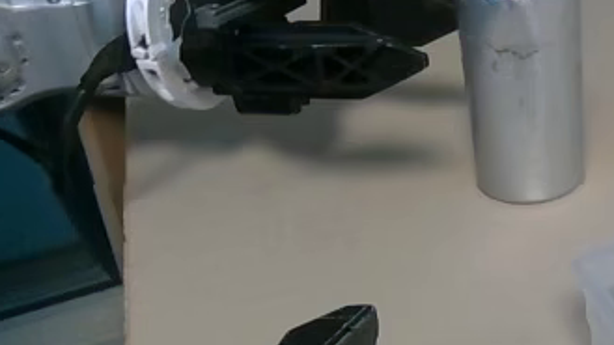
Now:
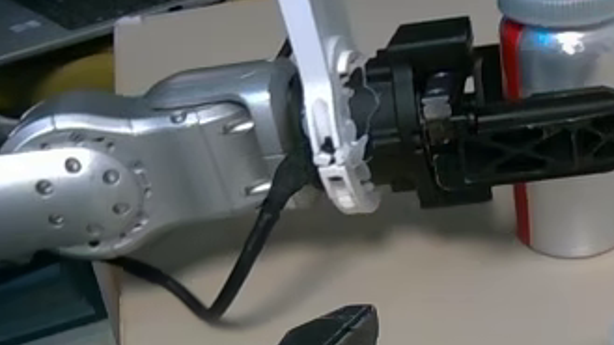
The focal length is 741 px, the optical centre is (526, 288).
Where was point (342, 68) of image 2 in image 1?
moved
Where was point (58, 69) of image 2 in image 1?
hidden
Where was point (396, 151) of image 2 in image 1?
moved
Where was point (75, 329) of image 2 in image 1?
[92, 294]
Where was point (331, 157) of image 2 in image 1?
moved
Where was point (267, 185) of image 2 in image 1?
moved
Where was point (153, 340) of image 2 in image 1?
[153, 280]
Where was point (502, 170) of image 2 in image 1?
moved
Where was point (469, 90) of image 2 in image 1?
moved
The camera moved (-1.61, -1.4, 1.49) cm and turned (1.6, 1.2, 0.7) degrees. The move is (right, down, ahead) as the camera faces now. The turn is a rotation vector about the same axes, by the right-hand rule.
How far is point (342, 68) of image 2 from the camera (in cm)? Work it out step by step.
In image 1: it moved, so can't triangulate
Depth: about 27.6 cm
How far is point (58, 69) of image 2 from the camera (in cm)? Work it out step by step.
In image 1: hidden, so can't triangulate
Depth: about 61.2 cm
